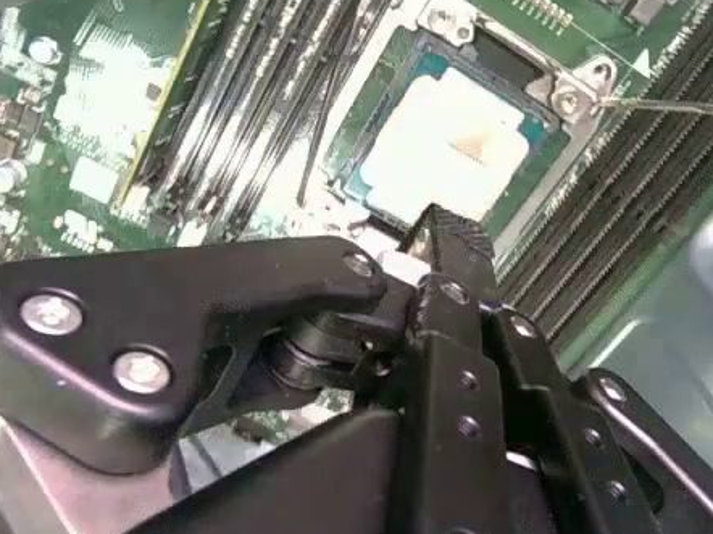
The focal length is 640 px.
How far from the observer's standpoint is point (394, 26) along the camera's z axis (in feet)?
0.630

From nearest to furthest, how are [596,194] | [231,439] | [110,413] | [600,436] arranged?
[110,413] → [600,436] → [596,194] → [231,439]

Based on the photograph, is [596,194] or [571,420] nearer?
[571,420]

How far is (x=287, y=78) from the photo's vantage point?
7.90 inches

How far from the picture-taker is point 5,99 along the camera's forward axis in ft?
0.691

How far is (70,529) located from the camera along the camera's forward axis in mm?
65

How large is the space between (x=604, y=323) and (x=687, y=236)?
4.3cm

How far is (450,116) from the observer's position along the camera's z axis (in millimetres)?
197

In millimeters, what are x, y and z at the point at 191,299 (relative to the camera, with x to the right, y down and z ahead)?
(-22, 4, 89)

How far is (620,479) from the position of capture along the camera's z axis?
0.288ft

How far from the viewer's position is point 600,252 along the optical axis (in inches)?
8.70

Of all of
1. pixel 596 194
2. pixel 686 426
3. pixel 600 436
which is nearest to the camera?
pixel 600 436

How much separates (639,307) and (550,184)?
60 mm

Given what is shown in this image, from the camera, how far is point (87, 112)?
0.211 meters

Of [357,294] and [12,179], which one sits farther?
[12,179]

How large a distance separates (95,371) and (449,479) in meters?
0.041

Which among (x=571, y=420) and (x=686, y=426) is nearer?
(x=571, y=420)

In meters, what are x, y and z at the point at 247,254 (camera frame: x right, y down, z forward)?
(-0.017, -0.002, 0.105)

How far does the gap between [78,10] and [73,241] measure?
3.09 inches

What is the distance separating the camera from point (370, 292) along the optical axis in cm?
11.5

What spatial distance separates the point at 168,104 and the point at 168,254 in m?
0.100

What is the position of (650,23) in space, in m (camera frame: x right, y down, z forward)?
(0.089, -0.074, 0.188)
